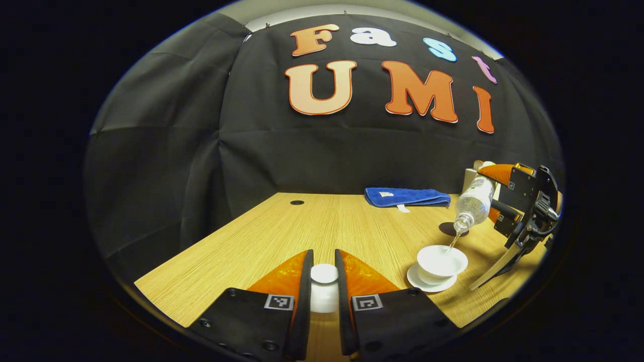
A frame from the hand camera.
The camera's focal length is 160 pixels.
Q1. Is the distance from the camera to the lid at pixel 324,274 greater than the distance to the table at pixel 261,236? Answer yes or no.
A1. No.

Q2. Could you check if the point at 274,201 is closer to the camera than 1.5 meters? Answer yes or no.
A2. Yes.

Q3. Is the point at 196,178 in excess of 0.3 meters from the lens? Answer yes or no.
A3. Yes.

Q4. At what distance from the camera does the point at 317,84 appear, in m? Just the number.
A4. 0.536

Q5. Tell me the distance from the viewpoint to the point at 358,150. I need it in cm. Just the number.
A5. 61.9

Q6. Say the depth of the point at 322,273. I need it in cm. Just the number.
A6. 10.3

